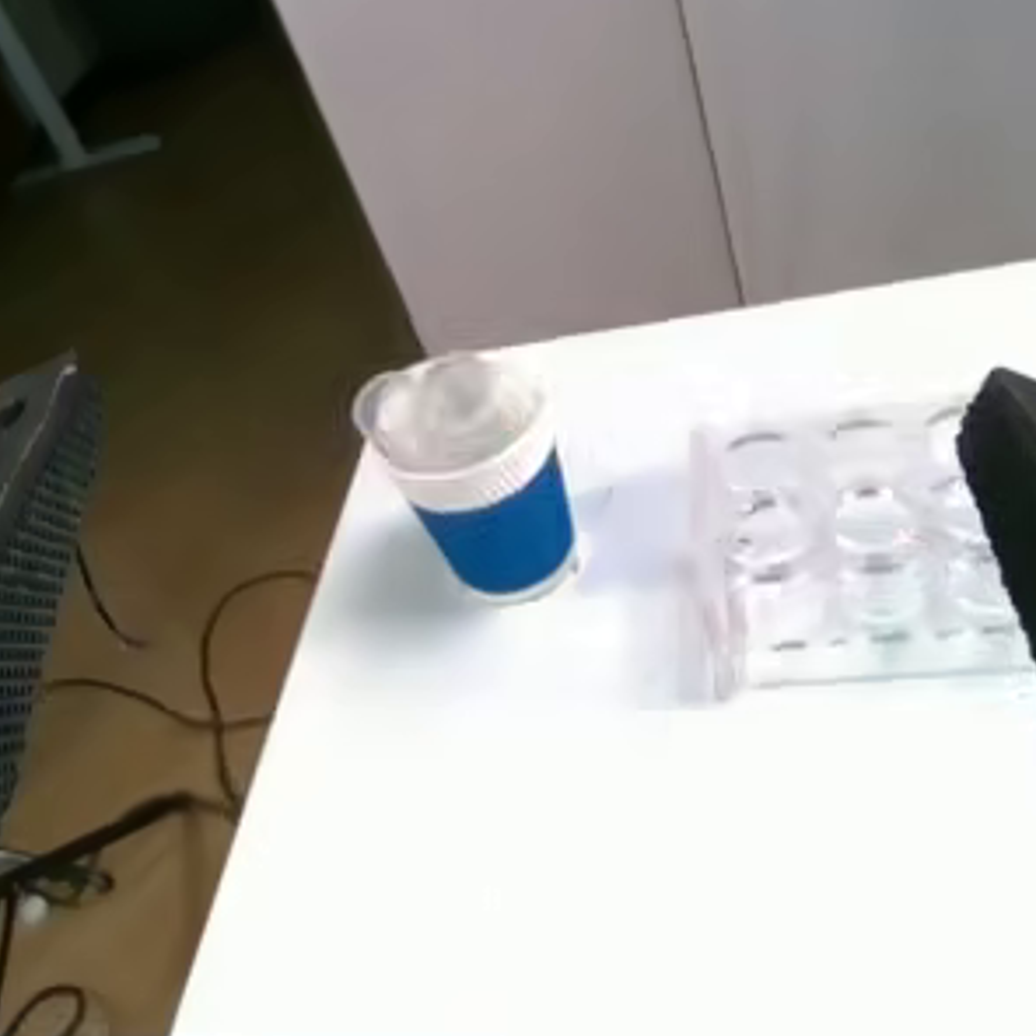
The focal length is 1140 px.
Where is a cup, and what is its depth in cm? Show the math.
Pixel: (456, 425)
Endpoints: (421, 364), (559, 579)
Size in the image = sqrt((559 - 421)**2 + (579 - 364)**2) = 255 px
True size ~ 11.5 cm
Distance from the camera = focal length * true size / size in the image = 1140 * 11.5 / 255 = 51.4 cm
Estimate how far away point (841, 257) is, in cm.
137.3
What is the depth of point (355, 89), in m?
1.192
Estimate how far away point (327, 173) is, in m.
2.801
